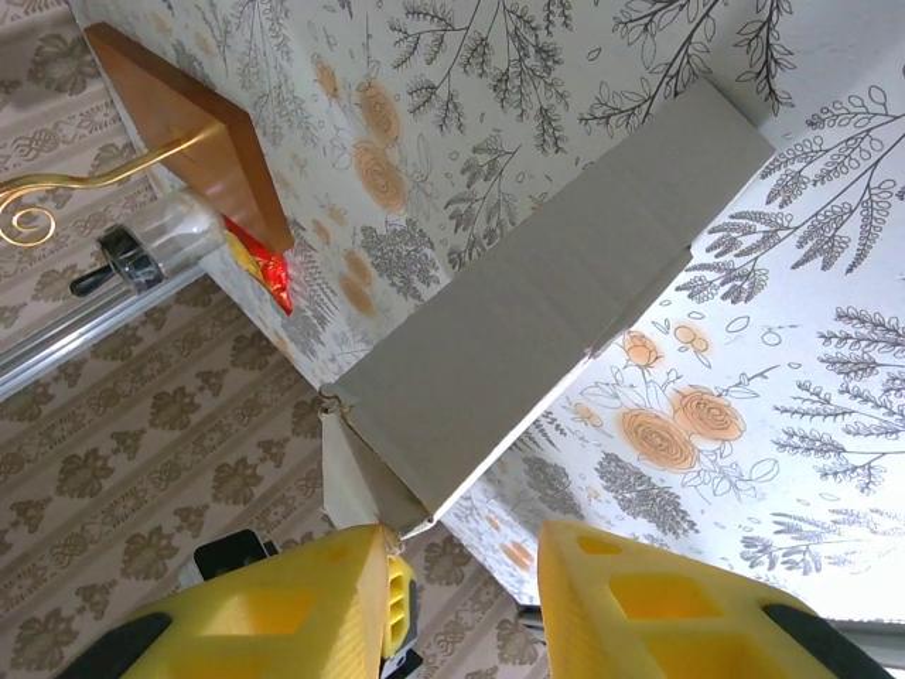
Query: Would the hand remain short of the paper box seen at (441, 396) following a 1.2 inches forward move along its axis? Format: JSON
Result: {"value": false}
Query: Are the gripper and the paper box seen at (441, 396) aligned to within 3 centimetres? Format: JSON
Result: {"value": true}
